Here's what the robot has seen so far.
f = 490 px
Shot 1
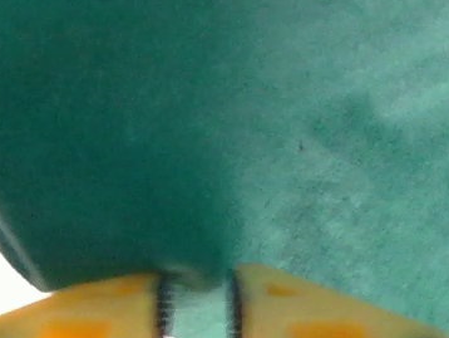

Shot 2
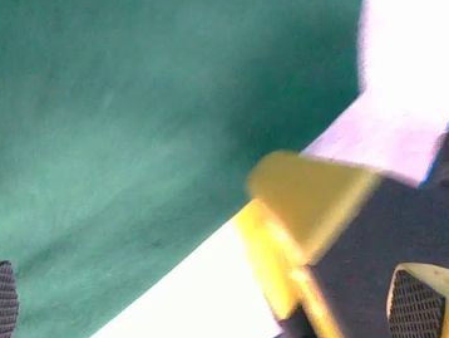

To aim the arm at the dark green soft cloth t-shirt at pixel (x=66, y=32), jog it 3 cm to the left and 3 cm up.
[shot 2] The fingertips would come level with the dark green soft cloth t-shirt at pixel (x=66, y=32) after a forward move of 5 cm.
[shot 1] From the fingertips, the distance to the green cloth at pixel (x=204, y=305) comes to 3 cm.
